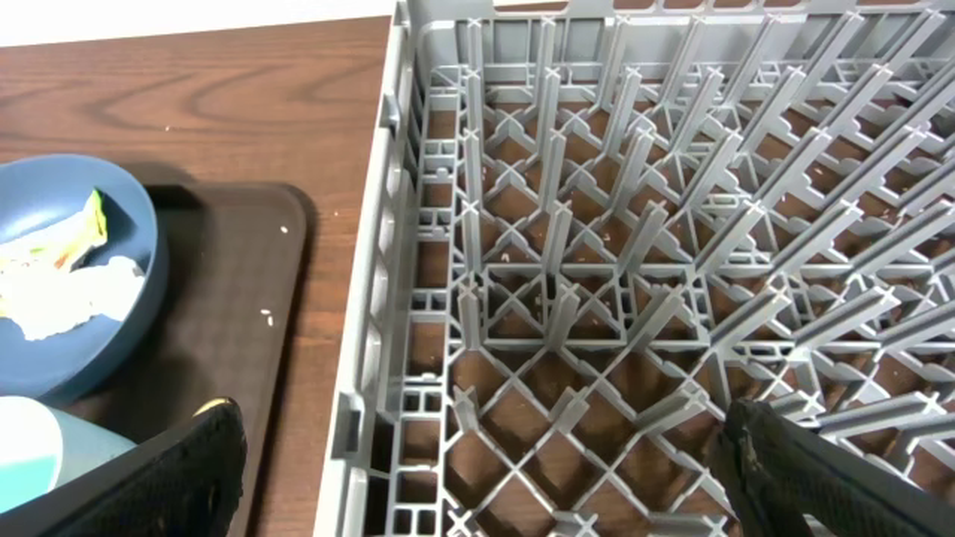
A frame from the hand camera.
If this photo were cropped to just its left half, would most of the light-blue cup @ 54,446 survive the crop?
yes
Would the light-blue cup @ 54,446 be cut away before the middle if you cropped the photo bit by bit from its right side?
no
